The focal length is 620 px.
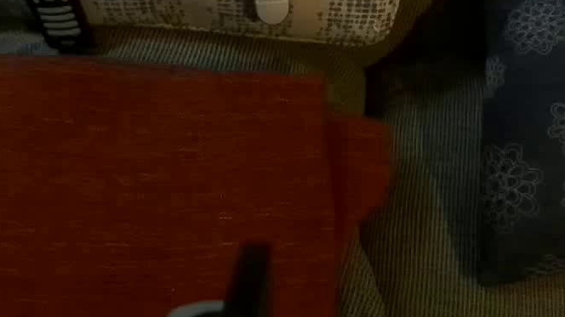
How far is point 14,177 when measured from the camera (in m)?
0.579

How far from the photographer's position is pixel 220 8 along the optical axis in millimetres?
679

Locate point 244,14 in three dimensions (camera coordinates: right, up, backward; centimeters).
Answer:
(-3.9, 15.4, -68.2)

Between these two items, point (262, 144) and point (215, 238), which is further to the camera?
point (262, 144)

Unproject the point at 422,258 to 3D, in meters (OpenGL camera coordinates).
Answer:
(0.160, -0.115, -0.697)

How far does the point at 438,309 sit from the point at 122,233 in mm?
342

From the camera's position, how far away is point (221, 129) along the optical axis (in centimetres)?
61.8

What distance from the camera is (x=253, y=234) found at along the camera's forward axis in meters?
0.576

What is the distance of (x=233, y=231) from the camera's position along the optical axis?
57.6 cm

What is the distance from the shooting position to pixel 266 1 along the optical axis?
0.647m

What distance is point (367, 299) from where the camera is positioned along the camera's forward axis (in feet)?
1.929

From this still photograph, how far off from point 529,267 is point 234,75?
37.2 cm

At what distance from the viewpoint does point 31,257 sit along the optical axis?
56.0 cm

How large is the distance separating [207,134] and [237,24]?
0.151 m

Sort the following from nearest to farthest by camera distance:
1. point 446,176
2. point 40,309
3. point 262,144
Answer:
1. point 40,309
2. point 262,144
3. point 446,176

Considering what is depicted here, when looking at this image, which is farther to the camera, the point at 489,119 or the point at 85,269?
the point at 489,119

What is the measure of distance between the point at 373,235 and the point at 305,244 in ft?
0.554

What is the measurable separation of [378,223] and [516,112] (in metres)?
0.199

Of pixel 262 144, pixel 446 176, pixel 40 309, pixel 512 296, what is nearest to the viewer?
pixel 40 309

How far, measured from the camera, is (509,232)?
64.7 centimetres

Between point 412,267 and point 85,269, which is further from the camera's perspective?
point 412,267

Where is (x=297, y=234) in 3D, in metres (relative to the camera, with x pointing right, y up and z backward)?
(0.014, -0.070, -0.575)

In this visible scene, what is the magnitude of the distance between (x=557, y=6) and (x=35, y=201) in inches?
22.55
